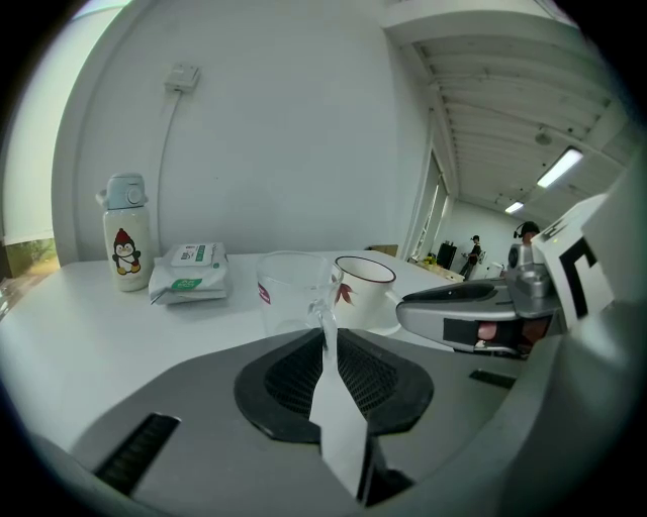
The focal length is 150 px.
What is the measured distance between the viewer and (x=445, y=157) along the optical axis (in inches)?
79.58

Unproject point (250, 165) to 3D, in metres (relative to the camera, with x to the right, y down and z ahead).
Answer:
(-0.238, -0.289, 0.410)

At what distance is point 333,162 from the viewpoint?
611 millimetres

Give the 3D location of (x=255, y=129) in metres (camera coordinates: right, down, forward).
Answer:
(-0.221, -0.400, 0.372)

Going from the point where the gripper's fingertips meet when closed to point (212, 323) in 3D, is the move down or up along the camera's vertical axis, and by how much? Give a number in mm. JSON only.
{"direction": "down", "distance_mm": 33}

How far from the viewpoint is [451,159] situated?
203.5cm

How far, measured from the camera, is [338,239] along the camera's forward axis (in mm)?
813

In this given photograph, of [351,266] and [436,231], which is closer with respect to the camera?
[351,266]

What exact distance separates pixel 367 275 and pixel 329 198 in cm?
55.1

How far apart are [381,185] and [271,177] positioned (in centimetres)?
74.5

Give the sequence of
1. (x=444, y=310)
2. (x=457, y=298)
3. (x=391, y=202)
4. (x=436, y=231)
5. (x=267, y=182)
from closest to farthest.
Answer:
(x=444, y=310), (x=457, y=298), (x=267, y=182), (x=391, y=202), (x=436, y=231)

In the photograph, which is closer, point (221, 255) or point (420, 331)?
point (420, 331)

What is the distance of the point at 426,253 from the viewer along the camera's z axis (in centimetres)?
376.3

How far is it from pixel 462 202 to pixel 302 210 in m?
5.246

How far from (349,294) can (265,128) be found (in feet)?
1.818

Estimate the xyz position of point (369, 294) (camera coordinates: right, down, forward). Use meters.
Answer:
(0.047, 0.041, 0.160)

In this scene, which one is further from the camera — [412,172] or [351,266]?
[412,172]

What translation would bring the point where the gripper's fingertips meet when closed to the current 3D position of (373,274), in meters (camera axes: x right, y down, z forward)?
(0.058, -0.029, 0.094)

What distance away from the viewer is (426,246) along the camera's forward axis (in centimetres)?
348.2

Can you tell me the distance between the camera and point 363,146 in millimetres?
696

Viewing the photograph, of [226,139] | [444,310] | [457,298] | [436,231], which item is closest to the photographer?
[444,310]

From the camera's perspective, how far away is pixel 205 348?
126 millimetres

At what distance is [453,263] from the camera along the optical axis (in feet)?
12.736

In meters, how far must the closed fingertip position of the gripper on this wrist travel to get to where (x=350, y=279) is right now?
0.062

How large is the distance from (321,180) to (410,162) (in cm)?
109.3

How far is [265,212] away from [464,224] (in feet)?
17.434

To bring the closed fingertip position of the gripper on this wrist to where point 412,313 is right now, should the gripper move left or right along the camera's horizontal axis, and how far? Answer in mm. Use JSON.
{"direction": "right", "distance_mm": 66}
